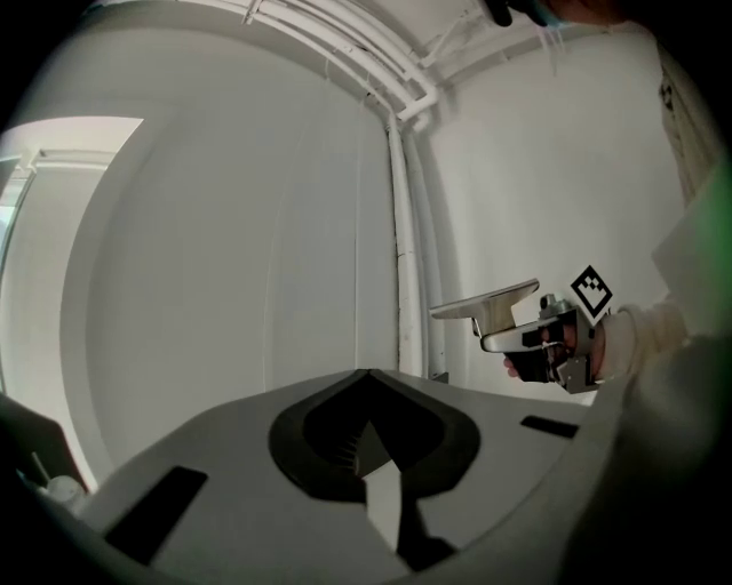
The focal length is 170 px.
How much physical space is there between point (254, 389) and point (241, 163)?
2.238 feet

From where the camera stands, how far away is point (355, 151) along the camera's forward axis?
2.734 feet

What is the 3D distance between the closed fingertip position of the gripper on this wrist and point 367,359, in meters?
0.57

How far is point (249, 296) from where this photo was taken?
1.322 feet

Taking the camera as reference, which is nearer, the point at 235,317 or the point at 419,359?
the point at 235,317

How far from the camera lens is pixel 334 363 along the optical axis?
540 millimetres

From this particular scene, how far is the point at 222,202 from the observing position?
37.1 centimetres

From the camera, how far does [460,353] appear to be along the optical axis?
1.03 meters

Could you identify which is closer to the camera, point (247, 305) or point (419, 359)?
point (247, 305)

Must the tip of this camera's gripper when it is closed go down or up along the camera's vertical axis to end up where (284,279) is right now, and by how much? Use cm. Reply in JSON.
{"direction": "up", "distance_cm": 8.4}

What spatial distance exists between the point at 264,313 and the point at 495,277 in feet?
4.22

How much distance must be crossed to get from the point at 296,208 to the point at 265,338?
0.43 meters

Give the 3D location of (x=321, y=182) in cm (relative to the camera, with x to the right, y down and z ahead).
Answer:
(-19.4, -44.7, 63.5)

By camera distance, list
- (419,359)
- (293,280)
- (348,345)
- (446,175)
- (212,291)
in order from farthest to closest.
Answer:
(446,175) > (419,359) > (348,345) > (293,280) > (212,291)

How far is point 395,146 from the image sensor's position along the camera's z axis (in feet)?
3.59

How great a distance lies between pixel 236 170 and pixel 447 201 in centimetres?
147.6

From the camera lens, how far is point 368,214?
2.643ft

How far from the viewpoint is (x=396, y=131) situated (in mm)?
1168

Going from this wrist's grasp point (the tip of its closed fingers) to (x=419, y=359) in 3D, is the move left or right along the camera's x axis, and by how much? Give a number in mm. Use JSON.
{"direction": "right", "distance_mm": 211}

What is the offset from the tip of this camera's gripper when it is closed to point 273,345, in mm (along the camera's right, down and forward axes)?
(-266, 99, 313)

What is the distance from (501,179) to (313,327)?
1.66m

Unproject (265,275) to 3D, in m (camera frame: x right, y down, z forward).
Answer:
(-0.288, -0.039, 0.441)

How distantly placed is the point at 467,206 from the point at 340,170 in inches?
41.47

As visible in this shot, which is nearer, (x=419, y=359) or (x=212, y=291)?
(x=212, y=291)

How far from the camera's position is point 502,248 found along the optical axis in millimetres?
1001

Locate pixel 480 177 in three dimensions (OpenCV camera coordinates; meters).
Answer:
(0.942, -0.944, 1.148)

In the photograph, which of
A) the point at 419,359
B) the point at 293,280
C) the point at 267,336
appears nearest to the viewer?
the point at 267,336
